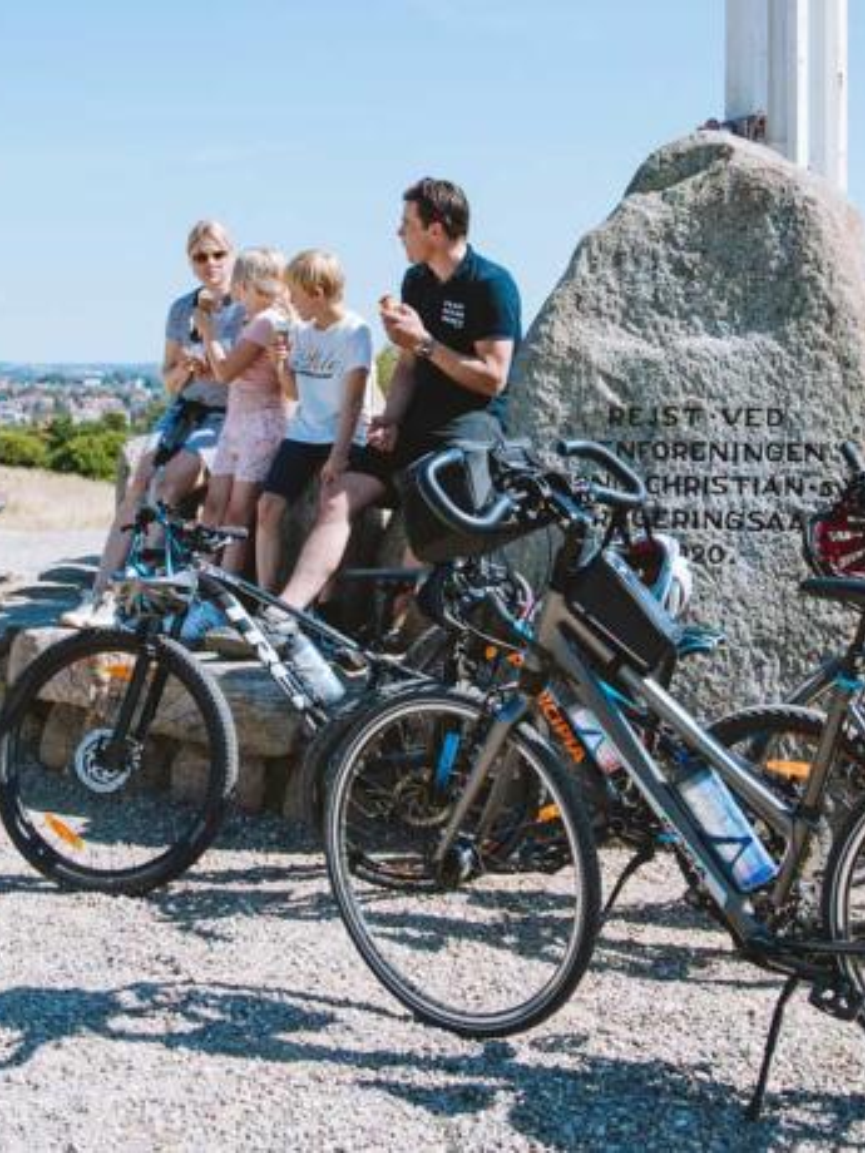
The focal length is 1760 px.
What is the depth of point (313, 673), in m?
6.020
